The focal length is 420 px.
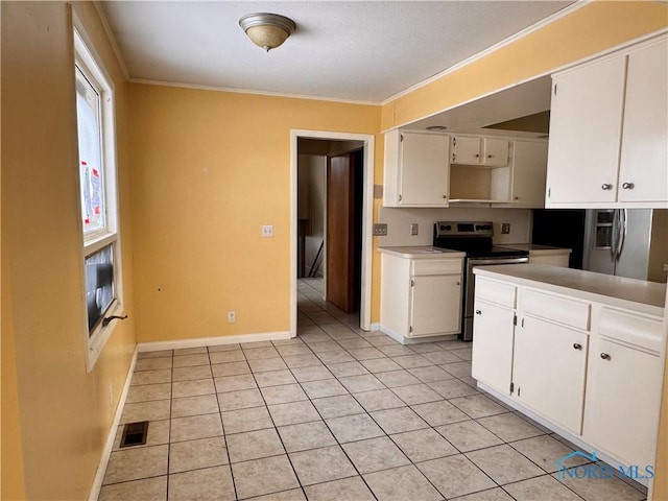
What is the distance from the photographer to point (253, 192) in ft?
13.0

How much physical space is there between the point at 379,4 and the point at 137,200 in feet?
8.43

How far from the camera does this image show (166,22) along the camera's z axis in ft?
8.02

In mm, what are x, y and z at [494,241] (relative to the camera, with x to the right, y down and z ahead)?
(1859, -103, 4922)

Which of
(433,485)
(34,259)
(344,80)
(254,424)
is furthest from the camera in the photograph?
(344,80)

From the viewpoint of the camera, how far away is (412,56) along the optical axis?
2920 millimetres

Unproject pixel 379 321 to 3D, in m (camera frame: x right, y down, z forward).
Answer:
(0.49, 0.77, 4.59)

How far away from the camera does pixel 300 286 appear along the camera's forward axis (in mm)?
7066

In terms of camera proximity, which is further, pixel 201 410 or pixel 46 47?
pixel 201 410

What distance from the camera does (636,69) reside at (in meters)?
2.00

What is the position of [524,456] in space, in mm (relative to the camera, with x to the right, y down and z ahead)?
(1019, 1103, 2270)

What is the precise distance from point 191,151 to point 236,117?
51cm

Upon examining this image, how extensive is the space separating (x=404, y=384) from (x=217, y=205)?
88.5 inches

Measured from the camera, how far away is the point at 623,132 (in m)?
2.08

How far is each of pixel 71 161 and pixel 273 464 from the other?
170 cm

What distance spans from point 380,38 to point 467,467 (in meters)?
2.48

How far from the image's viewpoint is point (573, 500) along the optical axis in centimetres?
193

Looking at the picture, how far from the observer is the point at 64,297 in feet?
4.96

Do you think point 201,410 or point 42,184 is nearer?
point 42,184

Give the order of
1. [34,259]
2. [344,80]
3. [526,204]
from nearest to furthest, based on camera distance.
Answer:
[34,259]
[344,80]
[526,204]

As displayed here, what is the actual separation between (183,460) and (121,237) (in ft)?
5.44

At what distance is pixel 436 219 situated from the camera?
15.2 ft
